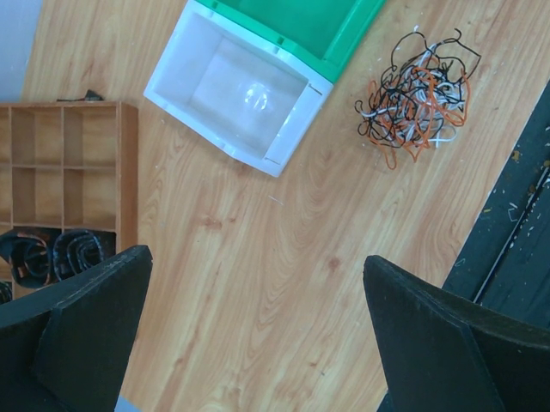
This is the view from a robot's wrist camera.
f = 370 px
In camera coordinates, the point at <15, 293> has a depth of 515 mm.
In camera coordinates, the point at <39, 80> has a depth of 589 mm.
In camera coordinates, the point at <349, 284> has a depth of 442 mm.
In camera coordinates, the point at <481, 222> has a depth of 403 mm.
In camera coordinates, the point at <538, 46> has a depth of 372 mm.
